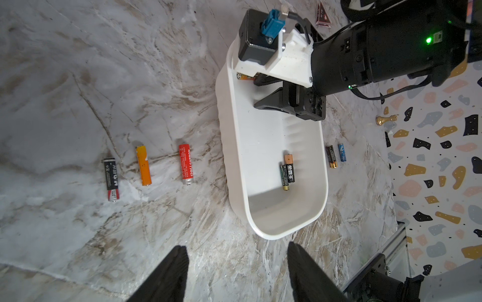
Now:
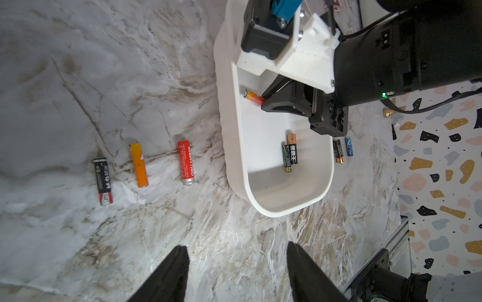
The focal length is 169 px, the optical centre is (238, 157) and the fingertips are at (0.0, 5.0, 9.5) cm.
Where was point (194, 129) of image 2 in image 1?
[193, 134]
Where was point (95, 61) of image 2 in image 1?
[108, 73]
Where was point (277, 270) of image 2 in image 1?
[272, 270]
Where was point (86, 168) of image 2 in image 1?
[97, 168]
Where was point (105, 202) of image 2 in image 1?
[112, 198]
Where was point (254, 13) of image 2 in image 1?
[248, 35]
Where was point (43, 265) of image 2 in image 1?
[56, 253]
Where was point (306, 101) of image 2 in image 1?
[290, 106]
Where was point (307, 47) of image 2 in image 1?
[289, 53]
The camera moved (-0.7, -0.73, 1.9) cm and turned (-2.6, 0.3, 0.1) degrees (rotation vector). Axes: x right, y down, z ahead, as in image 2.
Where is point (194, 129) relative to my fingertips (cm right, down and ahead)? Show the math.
Match in image 1: (193, 134)
Lens distortion: small
Without the rotation = (193, 134) rotated by (2.6, -0.3, -0.1) degrees = (192, 126)
Parallax in y = 126 − 129 = -3 px, too small to triangulate
Depth ≈ 21.4 cm
Right of the camera ≈ -5.6 cm
Down from the camera ≈ -3.2 cm
Offset = (right, down, depth) − fingertips = (-5.6, -3.2, 21.4) − (0.0, 5.0, 9.5) = (-5.6, -8.2, 11.9) cm
Would the fingertips close on that exact spot? no
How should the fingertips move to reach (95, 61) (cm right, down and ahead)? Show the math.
Match in image 1: (108, 73)
Lens distortion: small
Without the rotation = (108, 73) rotated by (2.6, -0.3, -0.1) degrees = (103, 63)
Parallax in x = 103 − 95 = 8 px, too small to triangulate
Depth ≈ 16.5 cm
Right of the camera ≈ -13.9 cm
Down from the camera ≈ -8.8 cm
Offset = (right, down, depth) − fingertips = (-13.9, -8.8, 16.5) − (0.0, 5.0, 9.5) = (-13.9, -13.8, 7.0) cm
Would the fingertips close on that exact spot? no
